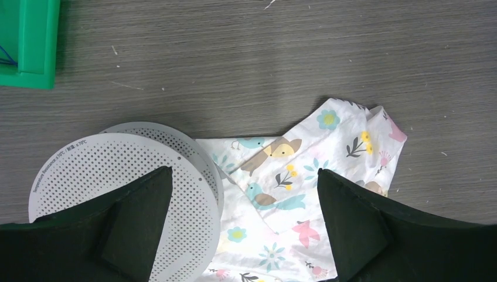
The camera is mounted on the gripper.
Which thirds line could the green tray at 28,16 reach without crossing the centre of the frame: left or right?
left
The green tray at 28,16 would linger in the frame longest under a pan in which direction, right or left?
left
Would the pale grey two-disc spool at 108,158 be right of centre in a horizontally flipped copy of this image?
yes
